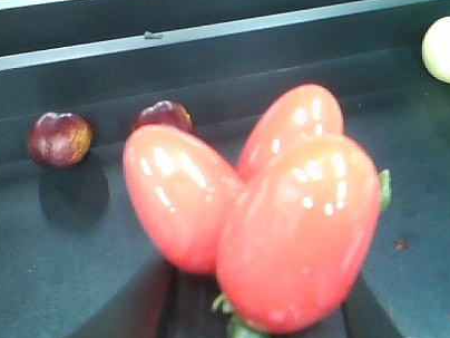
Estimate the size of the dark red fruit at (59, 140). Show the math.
Actual span ≈ 5.6 cm
Endpoints: (58, 167), (61, 113)
Span in pixels = √((61 - 58)² + (167 - 113)²) = 54 px
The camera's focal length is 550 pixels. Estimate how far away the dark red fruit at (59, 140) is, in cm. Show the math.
Distance = focal length · actual span / span in pixels = 550 · 5.6 / 54 = 57.0 cm
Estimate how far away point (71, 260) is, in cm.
51.5
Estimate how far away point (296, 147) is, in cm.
9.4
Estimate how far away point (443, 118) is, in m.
0.66
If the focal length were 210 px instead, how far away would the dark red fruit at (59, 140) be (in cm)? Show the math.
Distance = focal length · actual span / span in pixels = 210 · 5.6 / 54 = 21.8 cm
